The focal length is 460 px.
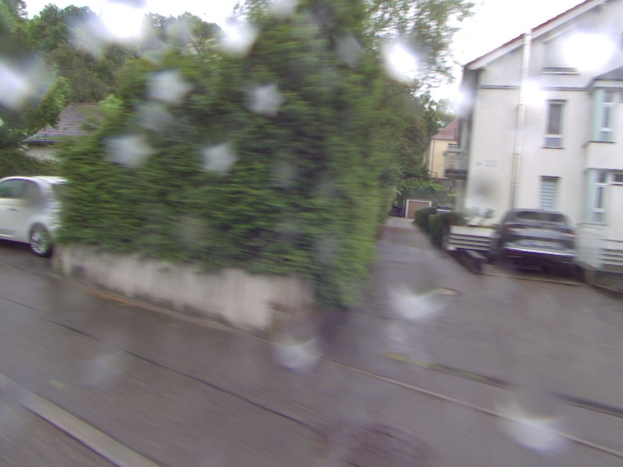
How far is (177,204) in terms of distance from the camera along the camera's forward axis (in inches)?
242

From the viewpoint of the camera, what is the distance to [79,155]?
731 cm

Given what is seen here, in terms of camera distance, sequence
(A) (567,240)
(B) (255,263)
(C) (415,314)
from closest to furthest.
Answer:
(B) (255,263), (C) (415,314), (A) (567,240)

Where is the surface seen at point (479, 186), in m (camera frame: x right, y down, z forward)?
(6.30, -1.68, 16.76)

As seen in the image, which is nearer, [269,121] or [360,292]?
[269,121]

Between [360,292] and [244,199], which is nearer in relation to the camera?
[244,199]

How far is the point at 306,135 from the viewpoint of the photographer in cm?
535

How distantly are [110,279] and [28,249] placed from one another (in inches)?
167

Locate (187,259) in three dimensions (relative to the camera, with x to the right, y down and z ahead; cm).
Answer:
(-159, 33, 606)

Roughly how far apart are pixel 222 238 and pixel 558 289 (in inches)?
288

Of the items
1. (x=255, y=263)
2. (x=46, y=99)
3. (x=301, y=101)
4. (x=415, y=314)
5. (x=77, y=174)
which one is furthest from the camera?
(x=46, y=99)

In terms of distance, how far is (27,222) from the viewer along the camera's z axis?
9.43 m

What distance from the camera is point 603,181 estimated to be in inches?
613

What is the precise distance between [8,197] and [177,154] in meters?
5.54

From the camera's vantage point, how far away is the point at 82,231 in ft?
24.2

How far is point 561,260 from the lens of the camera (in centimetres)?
1026

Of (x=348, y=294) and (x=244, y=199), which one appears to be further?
(x=348, y=294)

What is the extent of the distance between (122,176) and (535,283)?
8.31 meters

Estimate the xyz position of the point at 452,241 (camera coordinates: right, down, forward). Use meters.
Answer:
(4.98, 0.26, 15.96)

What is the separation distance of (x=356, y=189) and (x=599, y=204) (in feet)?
41.9

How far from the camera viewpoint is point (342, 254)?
669 cm

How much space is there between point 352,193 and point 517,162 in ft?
38.6

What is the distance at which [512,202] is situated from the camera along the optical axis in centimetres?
1639
